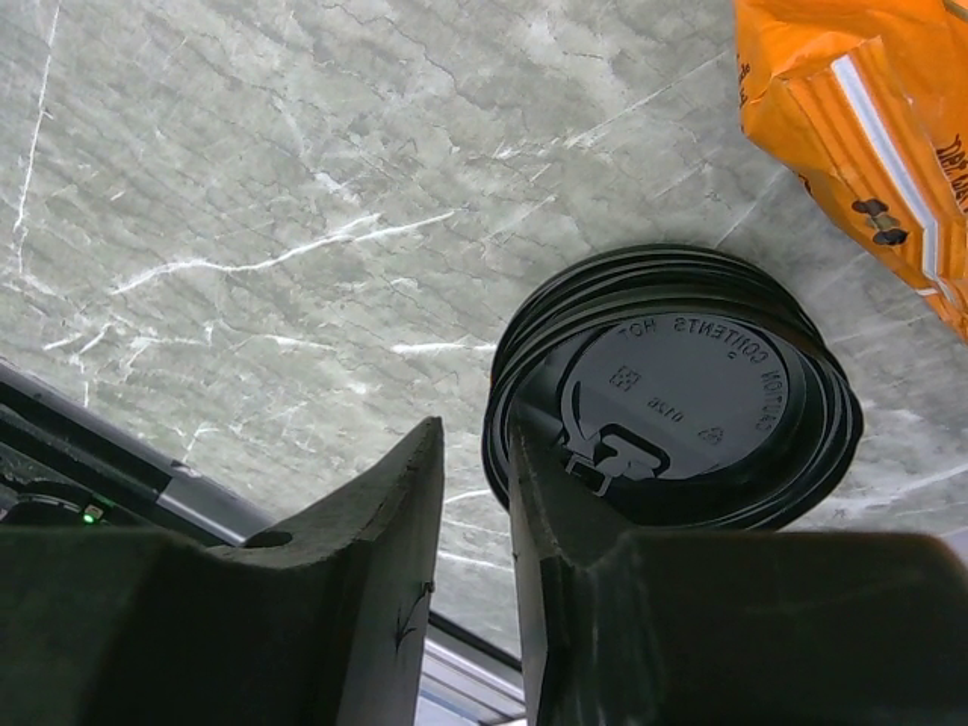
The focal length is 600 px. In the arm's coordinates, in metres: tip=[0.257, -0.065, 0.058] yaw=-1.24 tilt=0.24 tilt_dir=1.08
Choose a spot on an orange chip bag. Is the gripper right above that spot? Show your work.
Orange chip bag: pixel (852, 83)
Where the gripper would land: (480, 410)
Gap right in the picture ≈ 0.059 m
Gap up in the picture ≈ 0.085 m
Picture right, in the arm's axes = (cos(yaw), sin(yaw)) = (cos(-1.24), sin(-1.24)) = (0.325, -0.946)
Picture up, in the arm's axes = (-sin(yaw), cos(yaw)) = (0.946, 0.325)
Move = gap right × picture right + gap up × picture up = 0.059 × (0.325, -0.946) + 0.085 × (0.946, 0.325) = (0.100, -0.028) m
Target = tip + move = (0.257, -0.065) + (0.100, -0.028) = (0.357, -0.093) m
Distance to move = √(0.100² + (-0.028)²) = 0.104 m
Lined up (within 0.02 m)? 0.104 ≥ 0.02, so no
